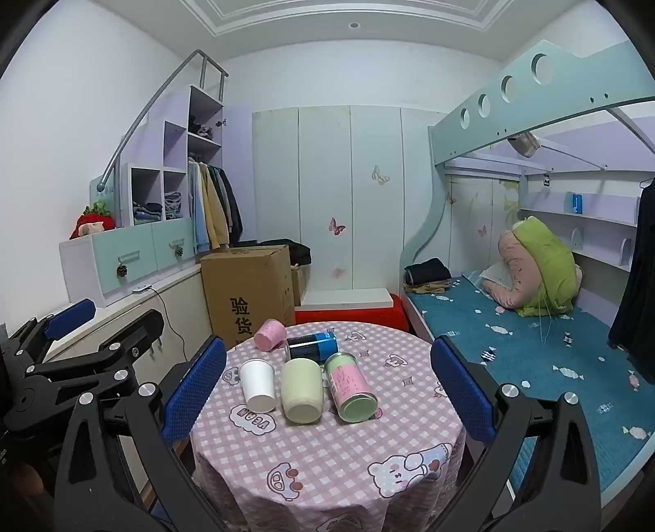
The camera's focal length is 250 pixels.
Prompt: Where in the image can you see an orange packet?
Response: I can't tell, because I don't see any orange packet.

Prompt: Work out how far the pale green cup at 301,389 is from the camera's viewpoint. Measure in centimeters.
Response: 37.7 cm from the camera.

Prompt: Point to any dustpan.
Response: I can't find the dustpan in this picture.

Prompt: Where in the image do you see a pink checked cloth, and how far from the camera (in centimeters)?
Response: 327,450, 31.3 cm

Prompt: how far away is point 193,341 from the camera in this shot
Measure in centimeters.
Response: Close to 118.3 cm.

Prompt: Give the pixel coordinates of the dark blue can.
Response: 312,345

